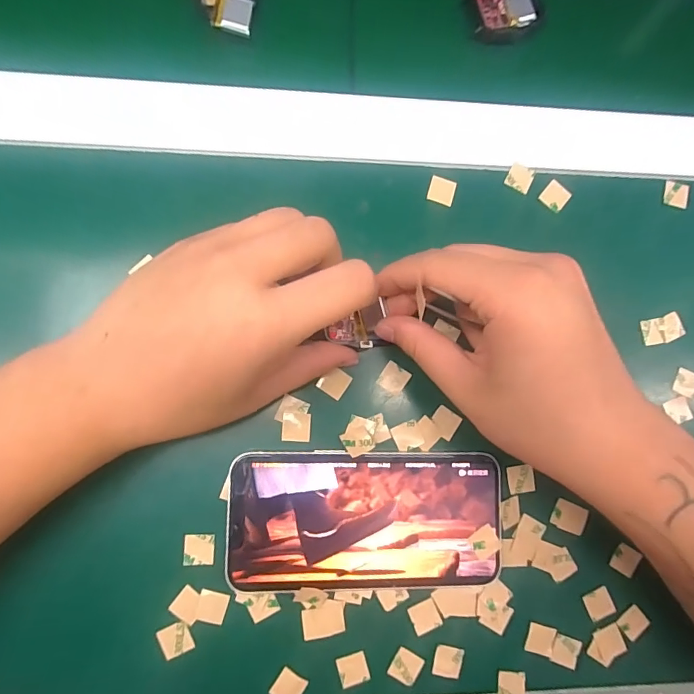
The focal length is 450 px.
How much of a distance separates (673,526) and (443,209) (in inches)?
7.59

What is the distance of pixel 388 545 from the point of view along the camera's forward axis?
23.2cm

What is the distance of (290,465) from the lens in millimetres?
231

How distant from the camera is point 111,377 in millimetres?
177

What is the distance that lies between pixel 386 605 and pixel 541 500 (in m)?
0.105

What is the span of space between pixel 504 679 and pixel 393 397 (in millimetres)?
165

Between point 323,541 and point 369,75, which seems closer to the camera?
point 323,541

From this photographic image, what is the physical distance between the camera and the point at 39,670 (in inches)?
8.55

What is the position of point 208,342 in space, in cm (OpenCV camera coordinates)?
(-5.3, -0.2, 16.8)

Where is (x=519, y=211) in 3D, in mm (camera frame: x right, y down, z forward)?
(103, -81, 272)

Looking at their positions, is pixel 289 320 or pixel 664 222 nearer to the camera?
pixel 289 320

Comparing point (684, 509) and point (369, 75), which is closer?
point (684, 509)

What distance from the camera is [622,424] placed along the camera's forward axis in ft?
0.593

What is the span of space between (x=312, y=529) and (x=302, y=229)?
5.85 inches

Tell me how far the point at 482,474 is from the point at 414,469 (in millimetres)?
38

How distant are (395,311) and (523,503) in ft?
0.433

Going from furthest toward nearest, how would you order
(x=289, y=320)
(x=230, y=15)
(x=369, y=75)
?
(x=369, y=75) → (x=230, y=15) → (x=289, y=320)

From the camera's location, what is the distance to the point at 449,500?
238 millimetres

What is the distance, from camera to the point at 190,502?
0.758 feet

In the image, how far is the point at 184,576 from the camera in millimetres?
227

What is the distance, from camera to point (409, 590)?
0.239 m

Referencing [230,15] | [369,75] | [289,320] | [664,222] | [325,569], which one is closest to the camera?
[289,320]

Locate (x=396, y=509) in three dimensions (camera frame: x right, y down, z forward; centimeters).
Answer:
(2.6, 8.7, 23.4)
